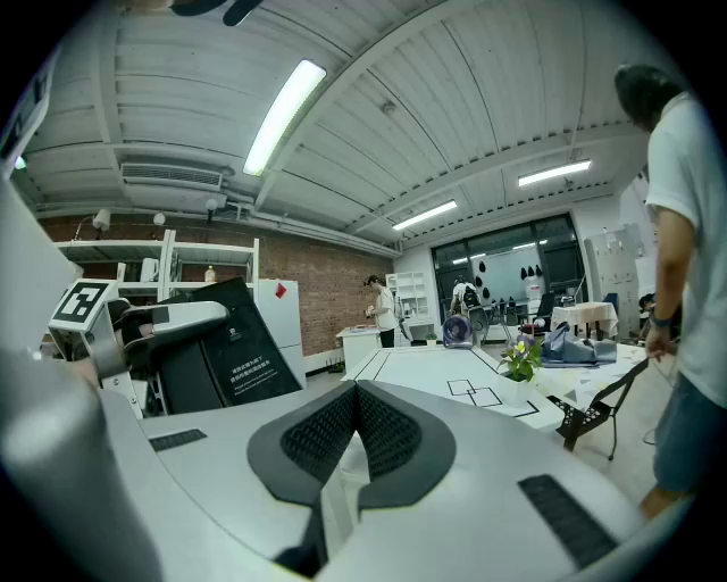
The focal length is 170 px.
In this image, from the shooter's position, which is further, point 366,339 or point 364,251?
point 364,251

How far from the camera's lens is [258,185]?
82.41 inches

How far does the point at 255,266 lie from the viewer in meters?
1.89

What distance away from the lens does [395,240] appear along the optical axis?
4.81 metres

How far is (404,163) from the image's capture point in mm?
2057

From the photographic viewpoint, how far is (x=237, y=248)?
1775 mm

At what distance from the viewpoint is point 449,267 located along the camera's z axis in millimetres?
4364

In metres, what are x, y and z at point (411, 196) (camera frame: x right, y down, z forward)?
(0.864, -1.704, 2.659)

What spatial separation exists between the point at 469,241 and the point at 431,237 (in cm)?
104.0

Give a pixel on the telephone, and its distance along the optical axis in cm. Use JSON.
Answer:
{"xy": [233, 340], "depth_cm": 17.9}

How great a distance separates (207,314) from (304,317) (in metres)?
2.98

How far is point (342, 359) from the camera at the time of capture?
3318 millimetres

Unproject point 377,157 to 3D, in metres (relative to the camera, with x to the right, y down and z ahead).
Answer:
(0.219, -1.847, 1.944)

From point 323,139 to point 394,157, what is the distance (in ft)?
3.19

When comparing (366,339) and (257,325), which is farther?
(366,339)

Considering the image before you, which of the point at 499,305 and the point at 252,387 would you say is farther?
the point at 499,305

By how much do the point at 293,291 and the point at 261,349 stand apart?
87.88 inches

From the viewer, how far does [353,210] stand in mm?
3219
